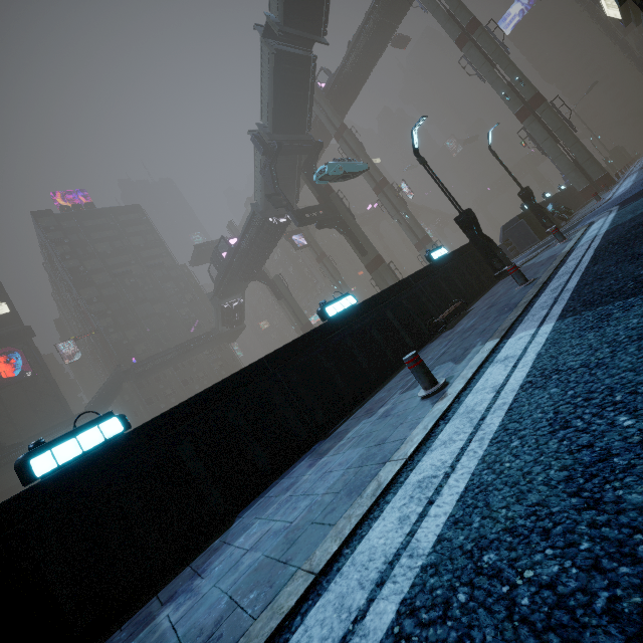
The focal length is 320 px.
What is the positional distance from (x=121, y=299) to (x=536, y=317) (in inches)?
2557

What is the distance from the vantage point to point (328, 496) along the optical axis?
3.43m

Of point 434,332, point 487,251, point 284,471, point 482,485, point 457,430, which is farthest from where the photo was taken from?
point 487,251

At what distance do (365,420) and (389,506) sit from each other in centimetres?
295

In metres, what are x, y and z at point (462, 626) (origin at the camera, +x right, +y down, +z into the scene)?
(0.57, 1.24, 1.31)

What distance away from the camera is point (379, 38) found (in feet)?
125

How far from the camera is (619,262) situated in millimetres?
4672

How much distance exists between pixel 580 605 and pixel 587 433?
41.3 inches

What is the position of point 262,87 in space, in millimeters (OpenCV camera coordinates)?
(-4953, -19685, 27094)

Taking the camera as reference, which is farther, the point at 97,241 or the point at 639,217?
the point at 97,241

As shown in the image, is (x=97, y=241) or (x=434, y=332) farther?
(x=97, y=241)

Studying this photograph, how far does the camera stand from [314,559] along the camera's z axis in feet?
7.93

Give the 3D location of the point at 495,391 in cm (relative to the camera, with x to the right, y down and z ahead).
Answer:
(175, 70, 323)

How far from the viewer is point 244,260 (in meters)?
39.5

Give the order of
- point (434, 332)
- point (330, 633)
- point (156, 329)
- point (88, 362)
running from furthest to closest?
point (88, 362)
point (156, 329)
point (434, 332)
point (330, 633)

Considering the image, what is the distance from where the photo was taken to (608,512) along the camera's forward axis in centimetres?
136

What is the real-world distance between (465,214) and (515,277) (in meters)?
5.68

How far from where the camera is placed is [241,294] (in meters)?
50.3

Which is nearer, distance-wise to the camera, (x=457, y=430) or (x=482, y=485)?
(x=482, y=485)

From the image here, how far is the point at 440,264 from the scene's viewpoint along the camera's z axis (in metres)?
11.8

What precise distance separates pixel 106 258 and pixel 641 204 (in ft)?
232

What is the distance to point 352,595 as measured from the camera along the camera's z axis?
1861mm

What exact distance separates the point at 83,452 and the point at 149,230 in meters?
71.6
